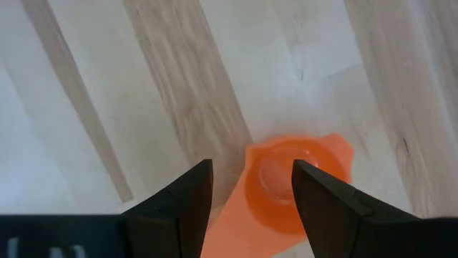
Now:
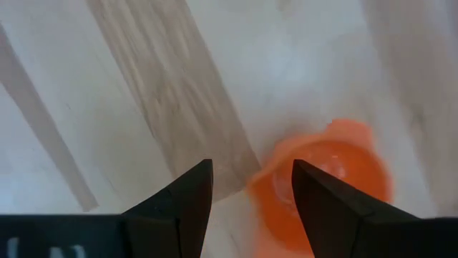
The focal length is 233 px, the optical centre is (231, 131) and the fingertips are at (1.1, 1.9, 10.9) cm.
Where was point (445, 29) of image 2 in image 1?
[432, 70]
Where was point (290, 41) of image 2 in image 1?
[297, 74]
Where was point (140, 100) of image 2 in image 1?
[172, 115]
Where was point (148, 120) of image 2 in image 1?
[177, 133]
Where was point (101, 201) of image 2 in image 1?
[136, 195]
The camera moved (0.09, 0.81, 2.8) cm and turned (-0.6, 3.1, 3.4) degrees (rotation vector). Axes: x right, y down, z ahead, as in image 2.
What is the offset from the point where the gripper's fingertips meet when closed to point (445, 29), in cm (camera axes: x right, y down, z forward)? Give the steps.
Same point in image 1: (432, 70)
Lens distortion: small
Corrected for the turn = (432, 70) rotated by (0.6, -3.1, -3.4) degrees = (408, 59)
Shift in x = 408 − 445 = -37 px
Pixels from centre = 408 − 231 = 177 px
Depth = (focal length × move right − pixels from centre × move ahead) ÷ shift = (233 × 0.09 − 177 × 2.8) ÷ (-37) = (20.97 − 495.6) ÷ (-37) = -474.63 ÷ (-37) = 12.8 cm
Right of the camera = (x − centre x) × depth ÷ focal length = (445 − 231) × 12.8 ÷ 233 = 11.8 cm
Down from the camera = (y − centre y) × depth ÷ focal length = (29 − 131) × 12.8 ÷ 233 = -5.6 cm
From the fingertips = (right, down, depth) − fingertips = (11.8, -5.6, 12.8) − (1.1, 1.9, 10.9) = (10.7, -7.5, 1.9) cm
Between the fingers? no
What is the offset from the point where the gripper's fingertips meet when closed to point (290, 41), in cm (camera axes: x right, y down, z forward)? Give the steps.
Same point in image 1: (297, 74)
Lens distortion: small
Corrected for the turn = (297, 74) rotated by (0.6, -3.1, -3.4) degrees = (280, 69)
Shift in y = 69 − 41 = 28 px
Pixels from centre = 69 − 131 = -62 px
Depth = (focal length × move down − pixels from centre × move ahead) ÷ shift = (233 × 0.81 − (-62) × 2.8) ÷ 28 = (188.73 − (-173.6)) ÷ 28 = 362.33 ÷ 28 = 12.9 cm
Right of the camera = (x − centre x) × depth ÷ focal length = (290 − 231) × 12.9 ÷ 233 = 3.3 cm
Down from the camera = (y − centre y) × depth ÷ focal length = (41 − 131) × 12.9 ÷ 233 = -5.0 cm
From the fingertips = (right, down, depth) − fingertips = (3.3, -5.0, 12.9) − (1.1, 1.9, 10.9) = (2.2, -6.9, 2.0) cm
Between the fingers? no
